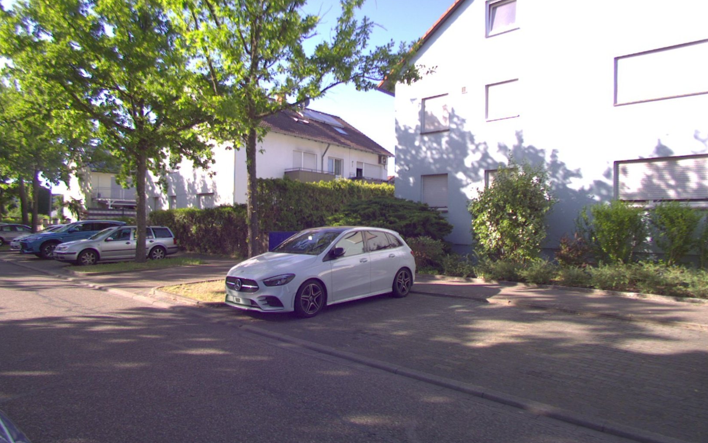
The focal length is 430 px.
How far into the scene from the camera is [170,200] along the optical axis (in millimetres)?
28273

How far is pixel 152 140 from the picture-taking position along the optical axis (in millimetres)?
15272

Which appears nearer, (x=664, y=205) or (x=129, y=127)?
(x=664, y=205)

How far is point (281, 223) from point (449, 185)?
7321 mm

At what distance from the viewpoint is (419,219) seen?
13118 millimetres

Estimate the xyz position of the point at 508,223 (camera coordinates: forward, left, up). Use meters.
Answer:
(11.37, -4.02, -0.04)

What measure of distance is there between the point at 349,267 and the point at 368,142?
2742 cm

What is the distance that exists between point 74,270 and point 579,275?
14880mm

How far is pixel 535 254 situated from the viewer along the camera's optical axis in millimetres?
11072

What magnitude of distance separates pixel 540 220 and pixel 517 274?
1.64 m

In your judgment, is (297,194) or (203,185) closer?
(297,194)

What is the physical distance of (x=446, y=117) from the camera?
49.2ft

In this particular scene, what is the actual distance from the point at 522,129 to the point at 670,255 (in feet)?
16.6

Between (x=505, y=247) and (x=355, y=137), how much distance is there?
932 inches

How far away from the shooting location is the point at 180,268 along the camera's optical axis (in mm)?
14753

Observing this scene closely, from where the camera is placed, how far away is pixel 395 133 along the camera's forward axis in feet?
53.5

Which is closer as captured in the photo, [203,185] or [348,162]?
[203,185]

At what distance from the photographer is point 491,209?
464 inches

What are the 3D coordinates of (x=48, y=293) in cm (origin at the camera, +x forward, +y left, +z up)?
(984, 706, -161)

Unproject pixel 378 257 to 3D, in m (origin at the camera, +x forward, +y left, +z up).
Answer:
(8.75, -0.50, -0.70)

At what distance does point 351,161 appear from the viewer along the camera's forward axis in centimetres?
3074

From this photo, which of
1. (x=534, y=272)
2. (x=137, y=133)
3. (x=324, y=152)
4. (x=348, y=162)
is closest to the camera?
(x=534, y=272)

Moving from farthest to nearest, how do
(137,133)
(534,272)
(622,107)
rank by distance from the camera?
(137,133) → (622,107) → (534,272)
